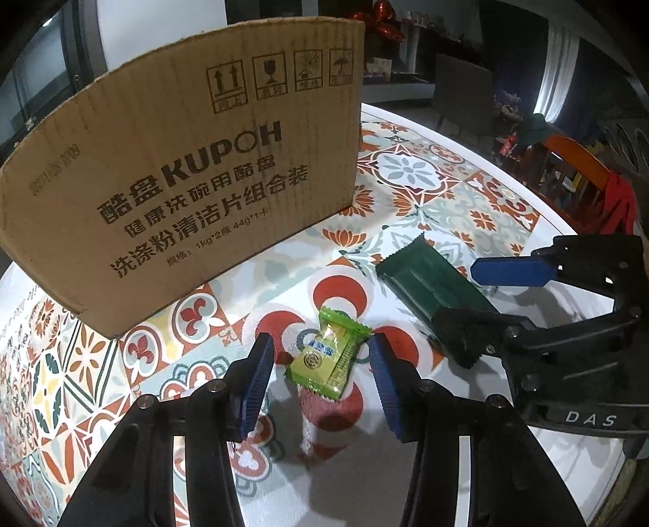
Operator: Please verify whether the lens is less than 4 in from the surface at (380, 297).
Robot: No.
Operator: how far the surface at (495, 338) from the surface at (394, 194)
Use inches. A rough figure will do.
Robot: 7
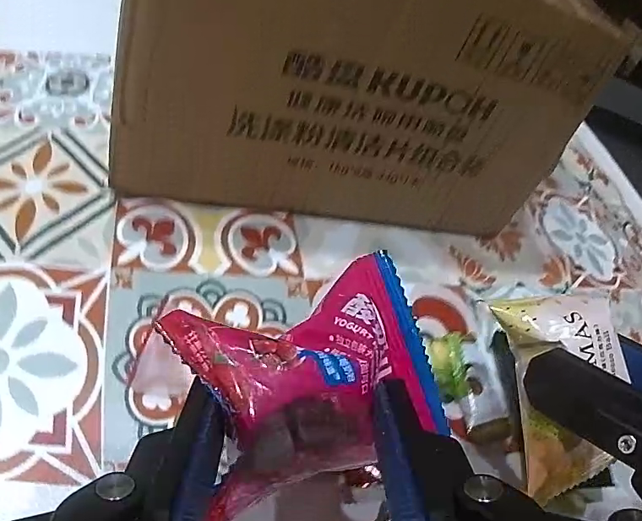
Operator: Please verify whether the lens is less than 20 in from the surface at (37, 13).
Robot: Yes.
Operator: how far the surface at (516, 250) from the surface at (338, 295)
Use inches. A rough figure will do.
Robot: 9
